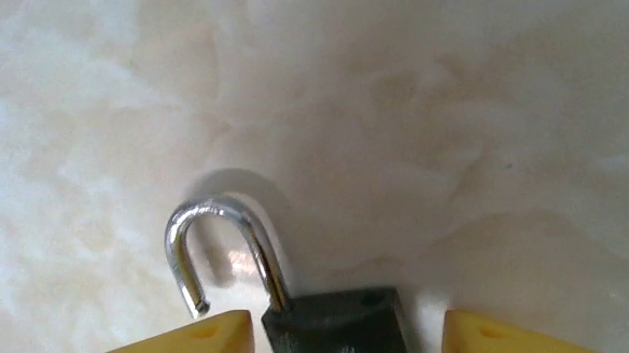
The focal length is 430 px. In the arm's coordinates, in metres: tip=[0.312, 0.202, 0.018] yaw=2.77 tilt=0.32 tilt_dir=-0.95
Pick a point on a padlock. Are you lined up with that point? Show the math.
Padlock: at (338, 342)
Spot straight below the gripper: (347, 332)
Gap right in the picture: about -0.001 m
Gap up in the picture: about 0.000 m
Picture right, in the arm's axes = (cos(yaw), sin(yaw)) = (cos(2.77), sin(2.77)) = (-0.932, 0.363)
Picture up, in the arm's axes = (-sin(yaw), cos(yaw)) = (-0.363, -0.932)
Move = gap right * picture right + gap up * picture up = -0.001 * (-0.932, 0.363) + 0.000 * (-0.363, -0.932) = (0.001, 0.000) m
New position = tip + move = (0.312, 0.202) + (0.001, 0.000) = (0.313, 0.202) m
Length of the move = sqrt(0.001^2 + 0.000^2) = 0.001 m
Lined up (within 0.02 m)? 0.001 < 0.02, so yes
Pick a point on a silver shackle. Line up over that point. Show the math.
Silver shackle: at (221, 206)
Spot straight below the gripper: (347, 332)
Gap right in the picture: about -0.031 m
Gap up in the picture: about 0.024 m
Picture right, in the arm's axes = (cos(yaw), sin(yaw)) = (cos(2.77), sin(2.77)) = (-0.932, 0.363)
Picture up, in the arm's axes = (-sin(yaw), cos(yaw)) = (-0.363, -0.932)
Move = gap right * picture right + gap up * picture up = -0.031 * (-0.932, 0.363) + 0.024 * (-0.363, -0.932) = (0.020, -0.034) m
New position = tip + move = (0.312, 0.202) + (0.020, -0.034) = (0.332, 0.168) m
Length of the move = sqrt(0.020^2 + (-0.034)^2) = 0.039 m
Lined up before the move (within 0.02 m)? 0.039 >= 0.02, so no
